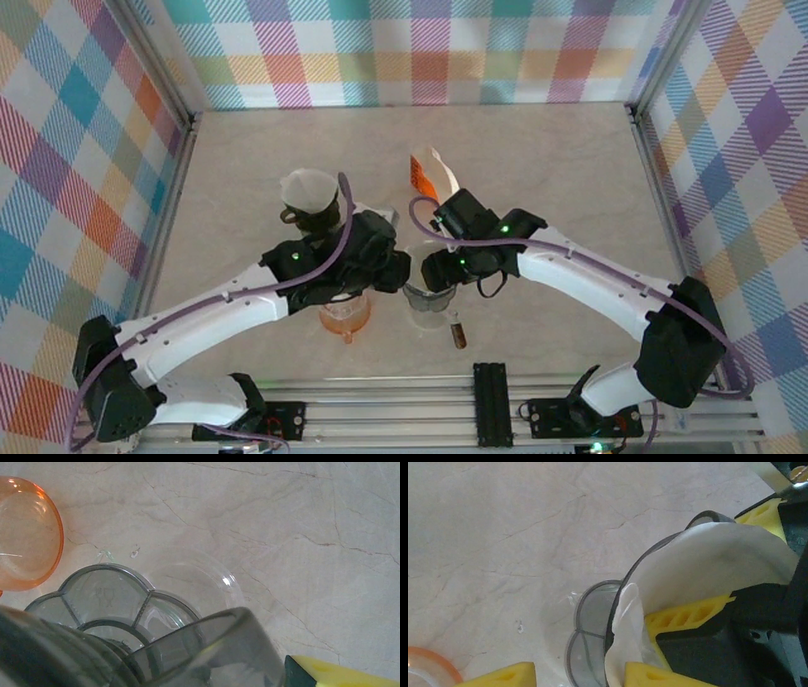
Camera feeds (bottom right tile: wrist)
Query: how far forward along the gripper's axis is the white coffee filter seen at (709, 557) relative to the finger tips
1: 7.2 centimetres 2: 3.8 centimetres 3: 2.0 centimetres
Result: 2
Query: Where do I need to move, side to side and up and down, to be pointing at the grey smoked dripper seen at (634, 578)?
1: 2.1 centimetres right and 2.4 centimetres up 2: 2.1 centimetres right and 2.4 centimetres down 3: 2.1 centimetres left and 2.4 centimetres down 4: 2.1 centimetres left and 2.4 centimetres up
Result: 1
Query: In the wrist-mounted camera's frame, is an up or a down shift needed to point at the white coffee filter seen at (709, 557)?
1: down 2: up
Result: 2
